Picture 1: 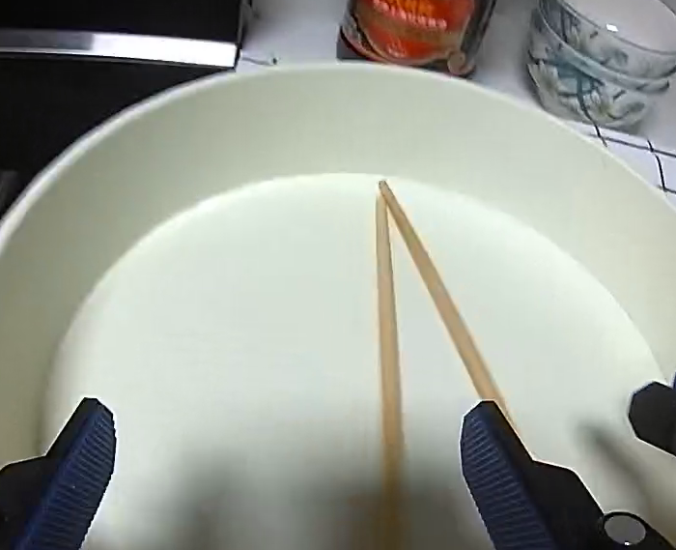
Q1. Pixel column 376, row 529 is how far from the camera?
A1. 18.5 cm

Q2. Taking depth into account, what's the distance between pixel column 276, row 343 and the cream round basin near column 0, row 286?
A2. 10.4 cm

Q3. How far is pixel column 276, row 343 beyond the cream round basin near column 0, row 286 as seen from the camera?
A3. 6.6 cm

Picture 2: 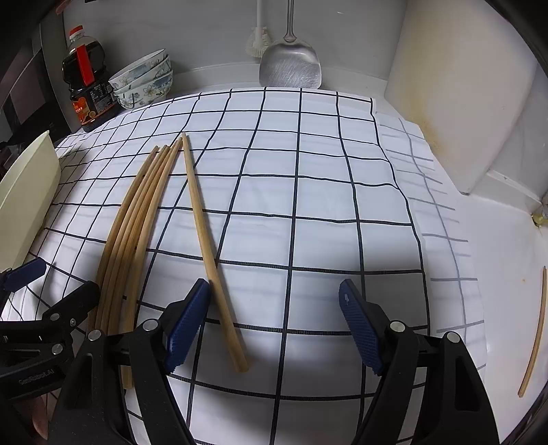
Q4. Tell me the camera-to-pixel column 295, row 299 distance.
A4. 11.8 cm

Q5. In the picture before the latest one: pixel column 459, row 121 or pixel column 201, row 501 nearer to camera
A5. Pixel column 201, row 501

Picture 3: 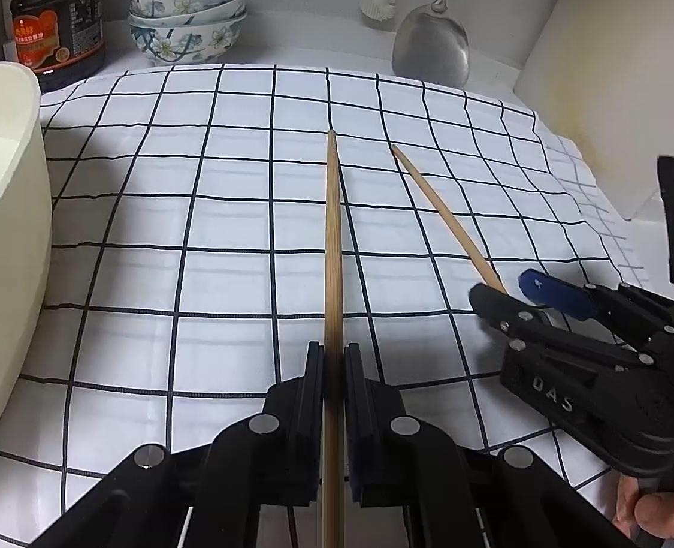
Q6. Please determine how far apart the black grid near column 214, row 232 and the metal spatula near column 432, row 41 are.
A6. 30.1 cm

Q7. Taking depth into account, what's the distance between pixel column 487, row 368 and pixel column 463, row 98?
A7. 27.2 cm

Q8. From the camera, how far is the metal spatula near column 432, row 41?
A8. 31.6 cm

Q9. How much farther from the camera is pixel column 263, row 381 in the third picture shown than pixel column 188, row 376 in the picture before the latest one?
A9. 6.2 cm

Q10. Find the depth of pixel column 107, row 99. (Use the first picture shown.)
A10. 34.1 cm

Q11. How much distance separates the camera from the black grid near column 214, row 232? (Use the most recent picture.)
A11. 19.3 cm

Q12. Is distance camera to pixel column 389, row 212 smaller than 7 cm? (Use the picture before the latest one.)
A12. No

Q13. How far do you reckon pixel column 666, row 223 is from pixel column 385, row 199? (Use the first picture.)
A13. 13.3 cm

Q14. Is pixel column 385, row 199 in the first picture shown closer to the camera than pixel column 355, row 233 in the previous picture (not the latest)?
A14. No

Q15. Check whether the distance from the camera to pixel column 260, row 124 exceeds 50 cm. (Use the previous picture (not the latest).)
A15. No

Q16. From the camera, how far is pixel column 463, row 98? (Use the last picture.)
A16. 32.4 cm

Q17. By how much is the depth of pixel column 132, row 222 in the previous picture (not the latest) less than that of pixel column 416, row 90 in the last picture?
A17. 17.2 cm

